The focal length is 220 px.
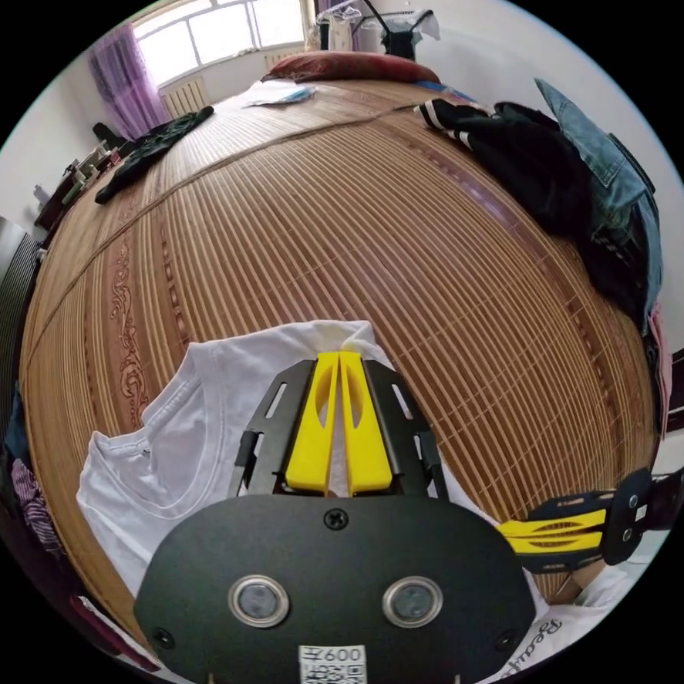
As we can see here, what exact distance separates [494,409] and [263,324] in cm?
50.9

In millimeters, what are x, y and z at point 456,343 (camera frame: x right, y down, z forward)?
(233, 1, 409)

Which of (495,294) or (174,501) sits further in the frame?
(495,294)

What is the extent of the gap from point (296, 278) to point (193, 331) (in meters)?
0.258

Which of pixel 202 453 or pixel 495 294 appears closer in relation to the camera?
pixel 202 453

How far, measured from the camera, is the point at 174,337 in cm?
40.8

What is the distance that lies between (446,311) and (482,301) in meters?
0.109

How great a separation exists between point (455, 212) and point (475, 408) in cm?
52.9

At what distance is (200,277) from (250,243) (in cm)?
14.7

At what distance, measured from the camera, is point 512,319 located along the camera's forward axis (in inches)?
16.67

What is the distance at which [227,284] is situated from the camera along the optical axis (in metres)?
0.443

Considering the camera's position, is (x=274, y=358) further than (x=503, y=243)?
No

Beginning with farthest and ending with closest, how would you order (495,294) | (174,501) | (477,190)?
(477,190)
(495,294)
(174,501)

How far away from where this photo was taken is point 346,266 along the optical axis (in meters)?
0.455

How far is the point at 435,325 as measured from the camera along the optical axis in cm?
41.9

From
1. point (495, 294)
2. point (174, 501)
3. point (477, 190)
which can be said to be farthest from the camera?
point (477, 190)

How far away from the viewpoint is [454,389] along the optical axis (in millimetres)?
383

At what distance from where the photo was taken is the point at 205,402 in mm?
353

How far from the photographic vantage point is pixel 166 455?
316 mm

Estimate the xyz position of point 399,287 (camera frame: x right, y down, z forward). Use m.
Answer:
(0.122, -0.116, 0.442)

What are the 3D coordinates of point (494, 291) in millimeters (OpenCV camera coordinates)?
(370, -126, 444)

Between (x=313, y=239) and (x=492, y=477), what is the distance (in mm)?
660

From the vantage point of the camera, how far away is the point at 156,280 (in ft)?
1.484
